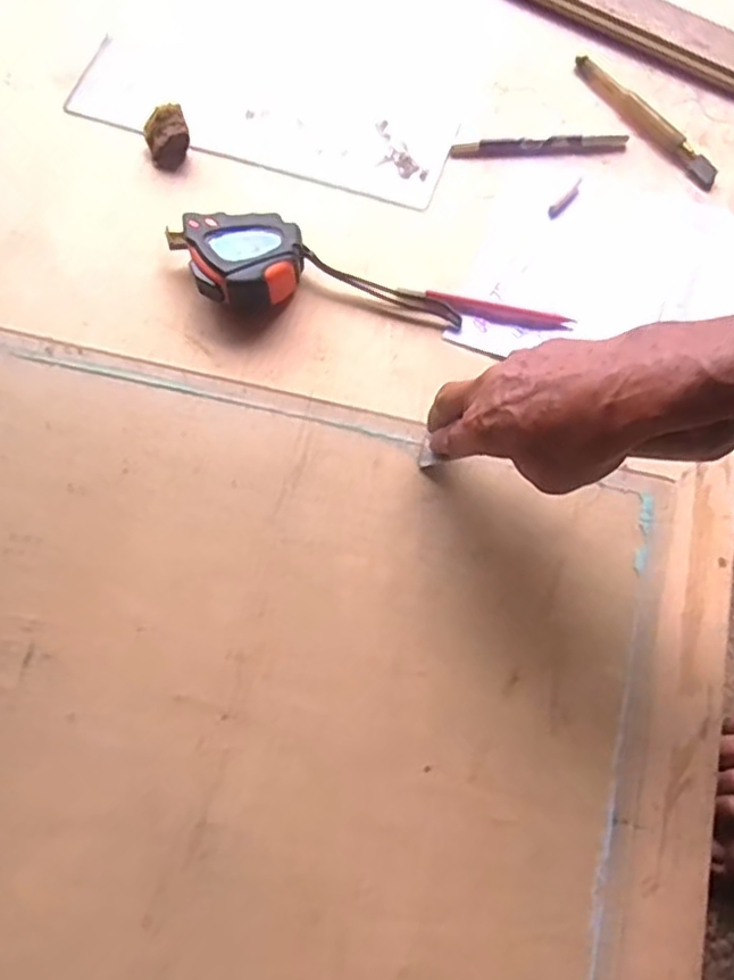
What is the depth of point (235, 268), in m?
0.519
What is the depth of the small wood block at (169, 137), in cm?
58.7
